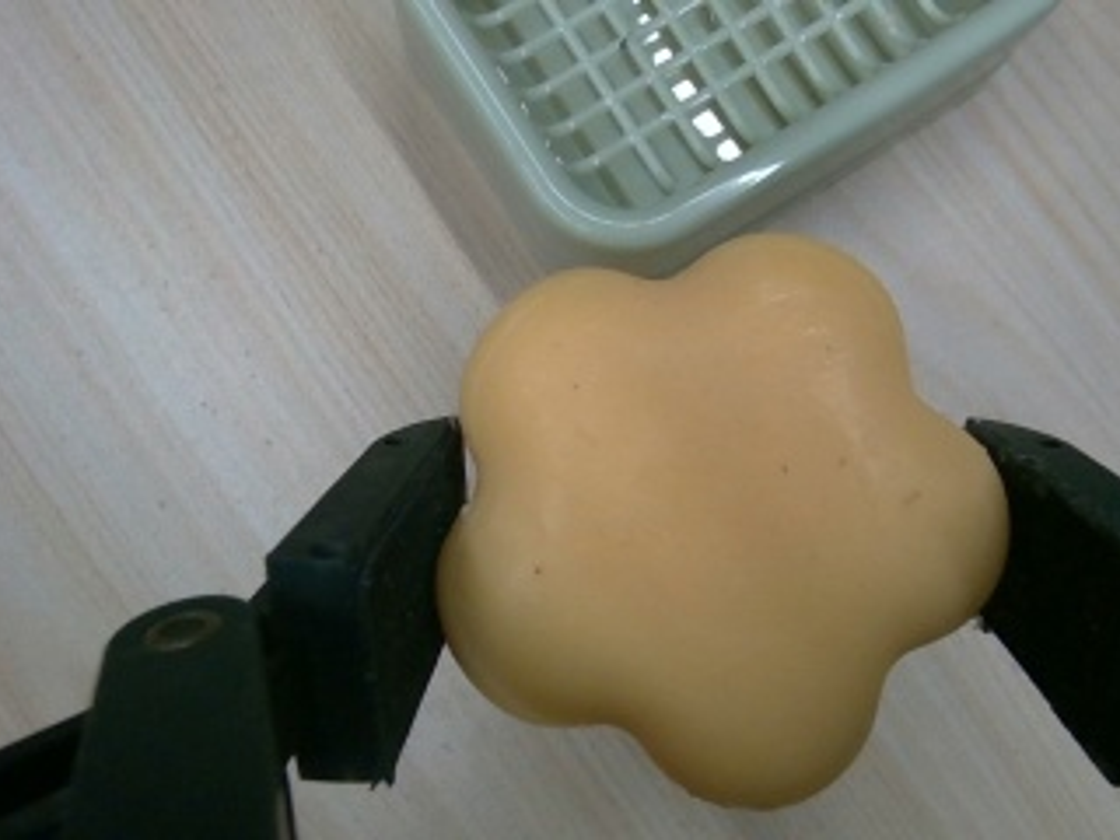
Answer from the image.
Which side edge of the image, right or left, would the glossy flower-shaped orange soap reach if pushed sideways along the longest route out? Left
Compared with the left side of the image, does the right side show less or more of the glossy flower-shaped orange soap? More
